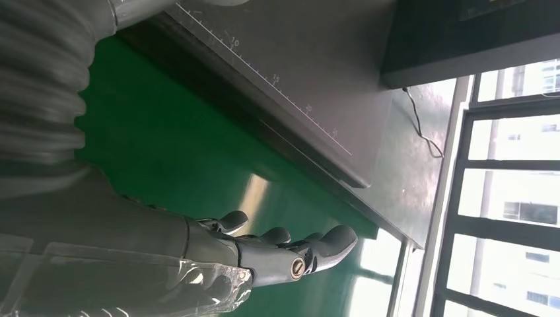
Operator: Range to the point at column 330, row 222, in centimetres?
Robot: The depth is 40.8 centimeters.
Operator: Kindly provide the distance between the point at column 121, row 44 and the point at column 330, row 222. I need it in centimetres.
Robot: ~32.5 centimeters
Operator: Estimate the distance between the camera and the point at column 126, row 46. I need it in centimetres.
Robot: 22.0 centimeters.
Operator: How far off is the point at column 315, row 278 from whoever took this picture, in centimetres?
Robot: I'd estimate 39.8 centimeters.
